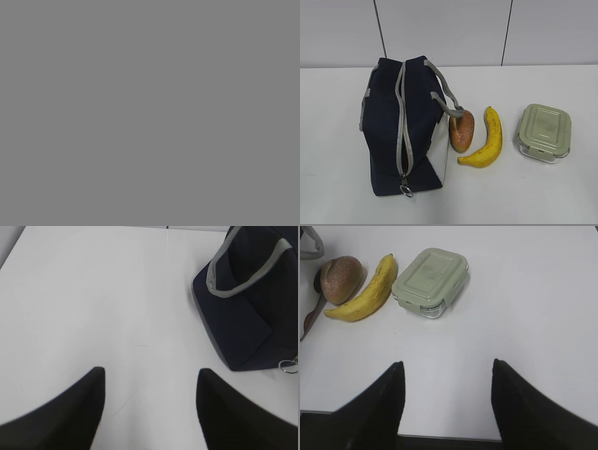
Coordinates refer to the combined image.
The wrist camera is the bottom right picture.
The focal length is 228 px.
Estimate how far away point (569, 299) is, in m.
0.424
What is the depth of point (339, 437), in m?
0.061
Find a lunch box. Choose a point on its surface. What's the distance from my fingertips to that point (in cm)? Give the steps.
Where the fingertips would meet: at (447, 377), depth: about 12.1 cm
Lunch box: at (431, 279), depth: about 40.1 cm
Ahead = object depth - fingertip depth = 40.1 - 12.1 = 28.0 cm
Right of the fingertips: about -3.2 cm
Down from the fingertips: about -11.3 cm
Total distance = sqrt(ahead^2 + right^2 + down^2) = sqrt(28.0^2 + (-3.2)^2 + (-11.3)^2) = 30.4 cm
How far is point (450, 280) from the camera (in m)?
0.398
